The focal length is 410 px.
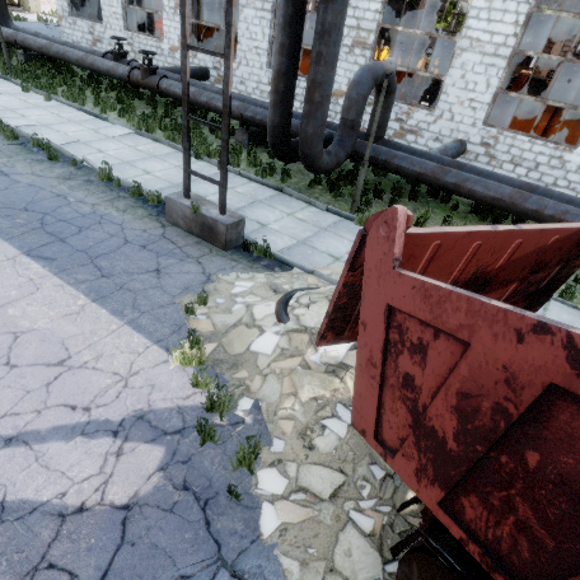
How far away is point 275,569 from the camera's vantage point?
3.57 m

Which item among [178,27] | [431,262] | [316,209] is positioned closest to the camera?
[431,262]

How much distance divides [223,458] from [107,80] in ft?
69.2

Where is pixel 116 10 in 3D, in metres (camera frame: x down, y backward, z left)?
(-13.58, -21.41, 8.56)

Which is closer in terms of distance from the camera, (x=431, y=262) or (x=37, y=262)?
(x=431, y=262)

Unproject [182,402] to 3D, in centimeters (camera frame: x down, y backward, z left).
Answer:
(146, -507, 138)

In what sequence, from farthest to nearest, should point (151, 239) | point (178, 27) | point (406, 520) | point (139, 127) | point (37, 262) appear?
point (178, 27), point (139, 127), point (151, 239), point (37, 262), point (406, 520)

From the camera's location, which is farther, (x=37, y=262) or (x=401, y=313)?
(x=37, y=262)

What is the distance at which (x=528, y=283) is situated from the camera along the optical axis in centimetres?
457

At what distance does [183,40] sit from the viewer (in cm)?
734

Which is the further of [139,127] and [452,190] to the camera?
[139,127]

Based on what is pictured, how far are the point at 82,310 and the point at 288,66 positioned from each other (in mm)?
6901

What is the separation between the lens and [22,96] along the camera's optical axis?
52.0 feet

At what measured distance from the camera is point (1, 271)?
6795 mm

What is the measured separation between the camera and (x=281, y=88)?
9736 mm

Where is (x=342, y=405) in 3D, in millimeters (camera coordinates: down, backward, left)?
(1376, -4710, -624)

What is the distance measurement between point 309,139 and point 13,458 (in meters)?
8.41

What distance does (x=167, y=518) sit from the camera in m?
3.79

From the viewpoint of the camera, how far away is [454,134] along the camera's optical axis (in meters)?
14.7

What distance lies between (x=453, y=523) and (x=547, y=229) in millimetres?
2913

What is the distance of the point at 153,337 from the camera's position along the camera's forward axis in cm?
600

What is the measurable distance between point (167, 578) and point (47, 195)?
28.8 ft

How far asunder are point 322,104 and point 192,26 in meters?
13.6
